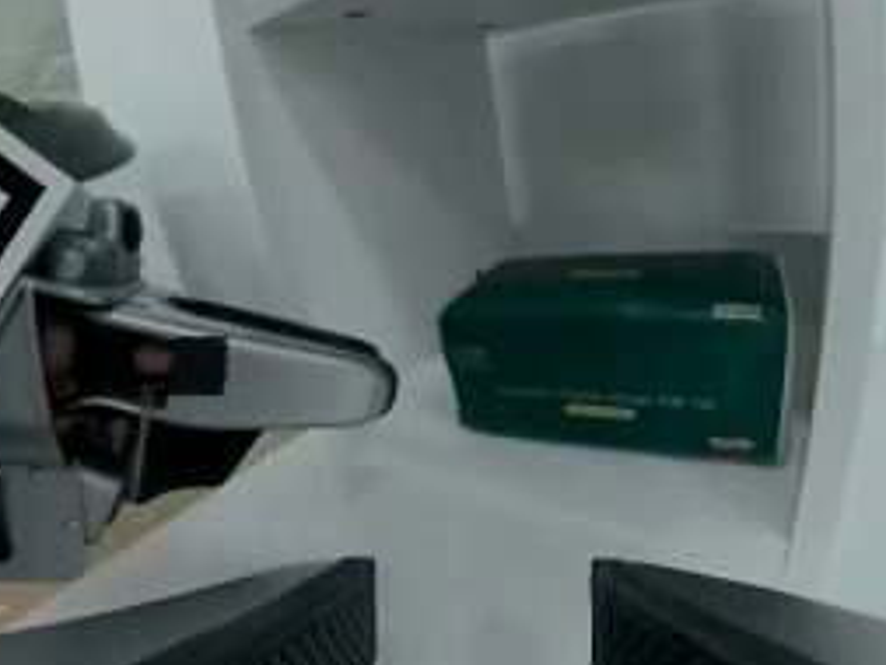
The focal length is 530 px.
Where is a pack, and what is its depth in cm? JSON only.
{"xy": [618, 348], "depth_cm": 22.6}
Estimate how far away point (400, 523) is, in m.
0.24
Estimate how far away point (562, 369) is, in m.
0.24
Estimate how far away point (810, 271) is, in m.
0.35
